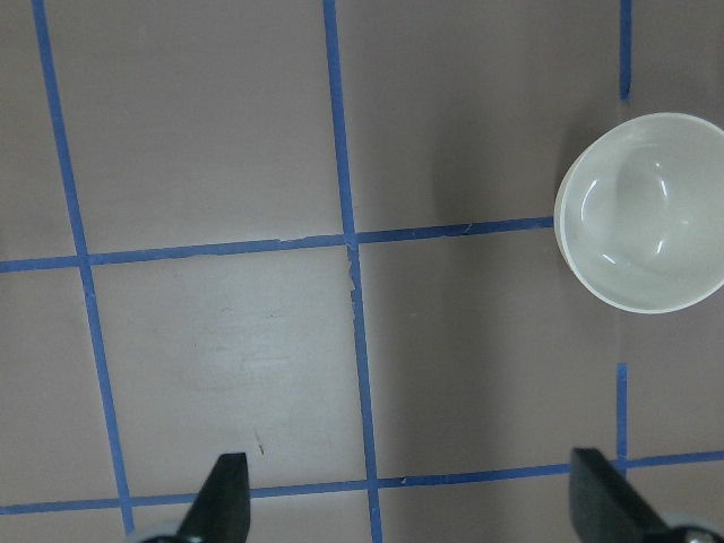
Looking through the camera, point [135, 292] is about nineteen inches away.
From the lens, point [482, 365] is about nineteen inches away.
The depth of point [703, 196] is seventeen inches.
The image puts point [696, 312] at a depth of nineteen inches.
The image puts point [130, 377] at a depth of nineteen inches.
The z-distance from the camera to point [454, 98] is seventeen inches.
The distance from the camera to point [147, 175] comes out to eighteen inches.
